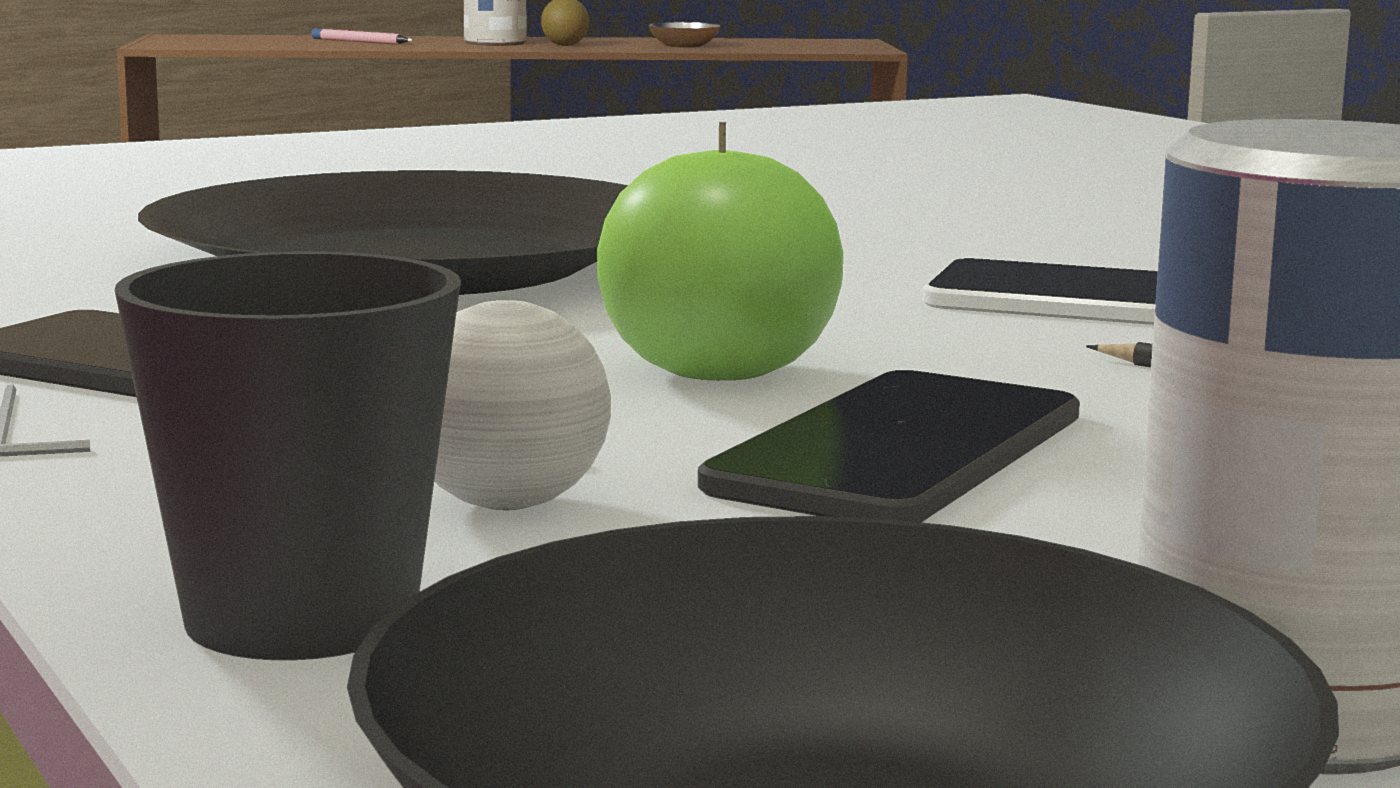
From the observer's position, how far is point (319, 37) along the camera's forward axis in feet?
8.374

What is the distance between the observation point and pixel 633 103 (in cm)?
505.5

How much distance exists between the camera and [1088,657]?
42.0 centimetres

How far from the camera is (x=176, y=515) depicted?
46.7 centimetres

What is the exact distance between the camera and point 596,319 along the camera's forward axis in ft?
2.680

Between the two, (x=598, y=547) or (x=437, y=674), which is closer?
(x=437, y=674)

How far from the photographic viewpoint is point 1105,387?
2.372 ft

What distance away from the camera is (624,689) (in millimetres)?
422

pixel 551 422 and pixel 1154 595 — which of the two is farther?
pixel 551 422

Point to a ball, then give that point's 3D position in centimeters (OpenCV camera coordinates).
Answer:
(520, 407), at (-4.6, 0.3, 54.8)

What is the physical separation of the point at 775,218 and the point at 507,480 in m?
0.171

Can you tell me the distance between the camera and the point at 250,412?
1.466ft

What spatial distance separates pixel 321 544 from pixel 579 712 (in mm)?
81

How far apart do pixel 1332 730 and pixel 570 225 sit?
659 millimetres

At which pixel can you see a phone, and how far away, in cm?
[890, 447], 61.5 cm

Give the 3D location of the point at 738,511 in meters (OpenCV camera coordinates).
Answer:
(0.011, 0.032, 0.581)

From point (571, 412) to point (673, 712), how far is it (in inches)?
5.82

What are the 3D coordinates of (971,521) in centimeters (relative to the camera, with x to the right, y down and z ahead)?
(7.4, 3.5, 57.5)

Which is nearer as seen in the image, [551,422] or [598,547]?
[598,547]
